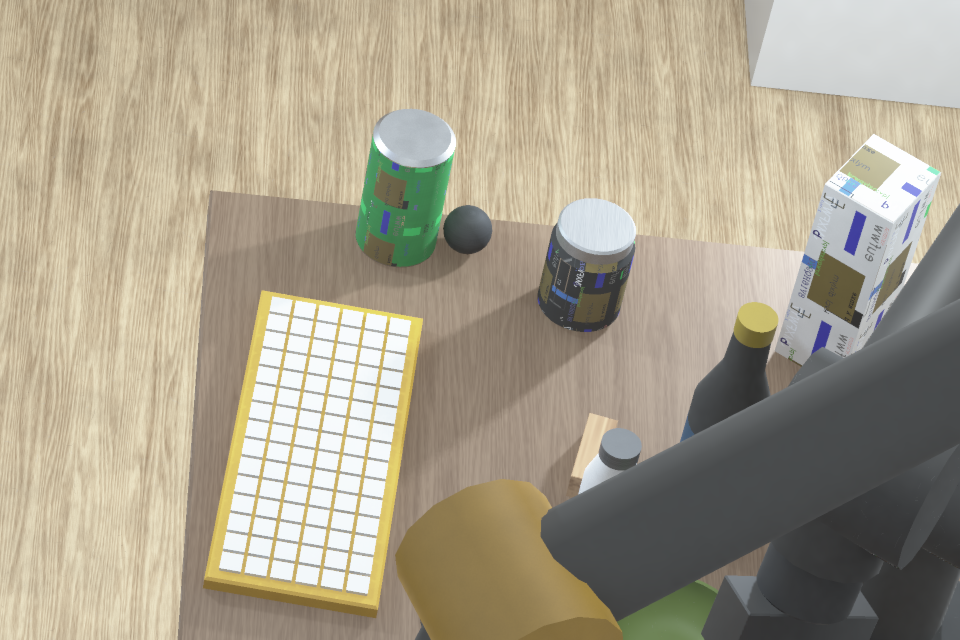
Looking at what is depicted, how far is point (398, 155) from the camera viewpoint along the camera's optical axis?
2.92 meters

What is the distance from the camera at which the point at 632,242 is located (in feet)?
9.63

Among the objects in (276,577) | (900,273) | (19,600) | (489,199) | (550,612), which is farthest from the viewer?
(489,199)

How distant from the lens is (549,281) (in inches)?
116.76

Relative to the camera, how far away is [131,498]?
362.2 centimetres

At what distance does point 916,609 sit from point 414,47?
5.025 feet

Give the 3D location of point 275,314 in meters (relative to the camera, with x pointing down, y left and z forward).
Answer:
(-0.004, 0.161, 2.935)

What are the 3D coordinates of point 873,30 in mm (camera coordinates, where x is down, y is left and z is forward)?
(-318, -433, 4097)

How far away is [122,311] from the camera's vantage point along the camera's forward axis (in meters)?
3.79

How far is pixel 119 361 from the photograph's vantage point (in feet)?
12.28

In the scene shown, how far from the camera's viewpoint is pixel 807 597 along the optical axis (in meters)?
2.37

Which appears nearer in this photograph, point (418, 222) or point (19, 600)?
point (418, 222)

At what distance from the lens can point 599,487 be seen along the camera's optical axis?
1920 millimetres

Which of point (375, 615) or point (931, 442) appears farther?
point (375, 615)

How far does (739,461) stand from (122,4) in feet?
7.54

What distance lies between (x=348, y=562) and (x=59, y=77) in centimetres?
135.8

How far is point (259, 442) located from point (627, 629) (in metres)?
0.32
